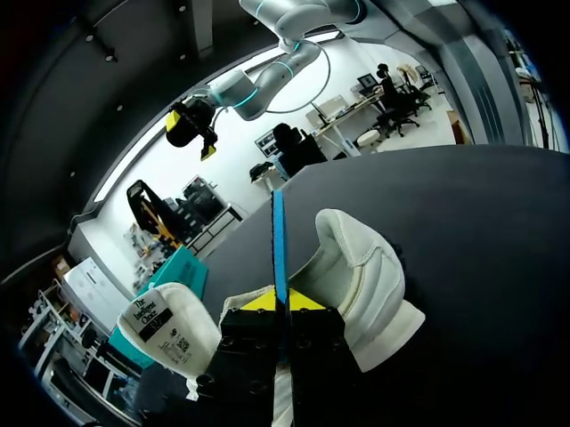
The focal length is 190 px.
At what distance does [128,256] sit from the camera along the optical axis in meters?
2.611

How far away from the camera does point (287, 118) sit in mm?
3064

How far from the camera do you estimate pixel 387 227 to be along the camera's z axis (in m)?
0.240

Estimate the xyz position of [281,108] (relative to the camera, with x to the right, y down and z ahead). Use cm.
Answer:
(-3.3, -197.2, 299.6)

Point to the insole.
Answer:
(279, 240)

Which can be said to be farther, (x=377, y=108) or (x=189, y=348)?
(x=377, y=108)

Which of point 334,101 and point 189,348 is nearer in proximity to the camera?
point 189,348

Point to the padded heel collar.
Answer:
(355,271)

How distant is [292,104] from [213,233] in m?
2.717

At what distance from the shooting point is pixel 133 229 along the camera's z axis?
263.2 cm

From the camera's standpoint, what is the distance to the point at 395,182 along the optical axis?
0.305 meters

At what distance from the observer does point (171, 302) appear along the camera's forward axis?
118 millimetres

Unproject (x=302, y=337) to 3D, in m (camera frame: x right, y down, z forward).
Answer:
(0.008, 0.052, 0.070)

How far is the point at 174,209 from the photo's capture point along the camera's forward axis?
96.27 inches

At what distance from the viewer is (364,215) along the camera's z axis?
302 mm

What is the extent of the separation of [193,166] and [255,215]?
248.9 centimetres

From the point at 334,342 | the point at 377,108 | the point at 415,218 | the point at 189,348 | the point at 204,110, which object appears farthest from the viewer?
the point at 377,108

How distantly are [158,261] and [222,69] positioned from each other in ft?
11.164

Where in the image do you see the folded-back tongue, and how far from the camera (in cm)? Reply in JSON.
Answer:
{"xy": [165, 324], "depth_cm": 10.6}

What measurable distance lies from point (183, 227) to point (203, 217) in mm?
342
